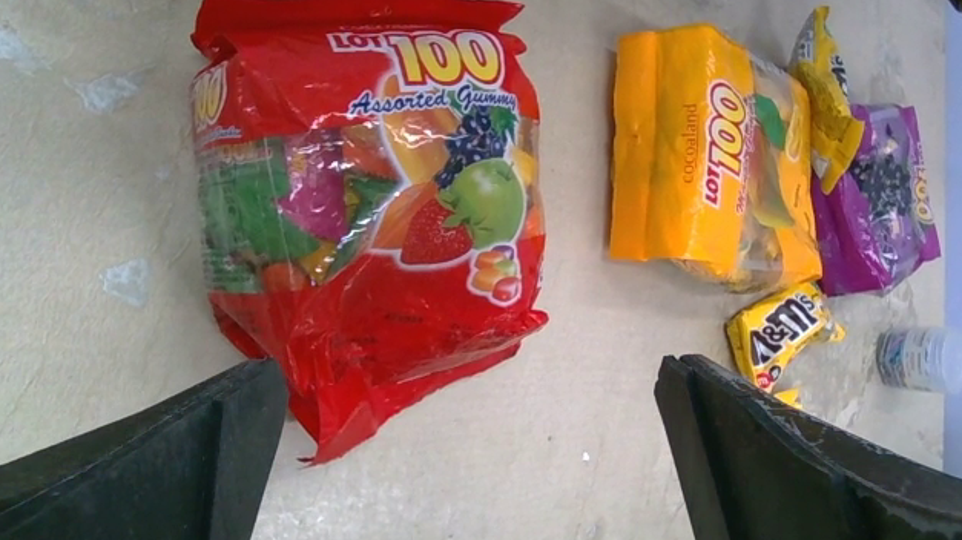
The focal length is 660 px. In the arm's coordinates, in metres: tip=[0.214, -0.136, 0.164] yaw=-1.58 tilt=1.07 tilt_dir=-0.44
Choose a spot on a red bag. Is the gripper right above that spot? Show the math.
Red bag: at (367, 114)
Going straight down, the gripper lands at: (303, 350)
Offset right in the picture ≈ 0.005 m
Offset up in the picture ≈ 0.078 m
Picture right, in the arm's axes = (cos(yaw), sin(yaw)) = (cos(-1.58), sin(-1.58)) = (-0.009, -1.000)
Picture up, in the arm's axes = (-sin(yaw), cos(yaw)) = (1.000, -0.009)
Move = offset right · picture right + offset up · picture up = 0.005 · (-0.009, -1.000) + 0.078 · (1.000, -0.009) = (0.078, -0.006) m
New position = tip + move = (0.214, -0.136) + (0.078, -0.006) = (0.292, -0.142) m
Length of the move = √(0.078² + (-0.006)²) = 0.078 m
Lined up (within 0.02 m)? 0.078 ≥ 0.02, so no
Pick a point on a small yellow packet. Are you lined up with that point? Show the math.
Small yellow packet: at (818, 65)
Going straight down, the gripper lands at: (303, 350)
Offset right in the picture ≈ 0.352 m
Offset up in the picture ≈ 0.189 m
Picture right, in the arm's axes = (cos(yaw), sin(yaw)) = (cos(-1.58), sin(-1.58)) = (-0.009, -1.000)
Picture up, in the arm's axes = (-sin(yaw), cos(yaw)) = (1.000, -0.009)
Move = offset right · picture right + offset up · picture up = 0.352 · (-0.009, -1.000) + 0.189 · (1.000, -0.009) = (0.186, -0.354) m
New position = tip + move = (0.214, -0.136) + (0.186, -0.354) = (0.400, -0.490) m
Length of the move = √(0.186² + (-0.354)²) = 0.400 m
Lined up (within 0.02 m)? 0.400 ≥ 0.02, so no
